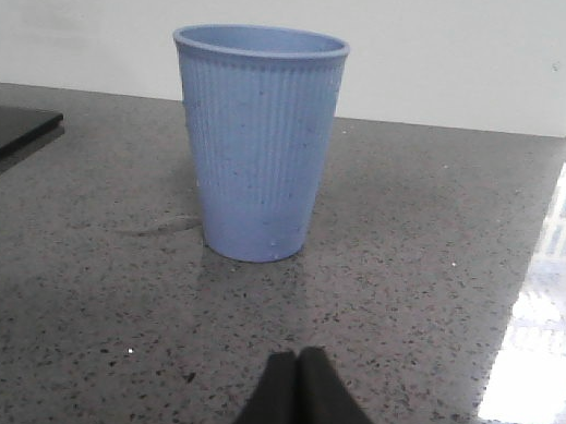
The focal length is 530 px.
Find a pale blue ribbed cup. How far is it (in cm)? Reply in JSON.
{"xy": [259, 142], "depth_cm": 23.9}
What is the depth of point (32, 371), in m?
0.201
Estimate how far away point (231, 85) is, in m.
0.226
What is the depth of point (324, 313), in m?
0.248
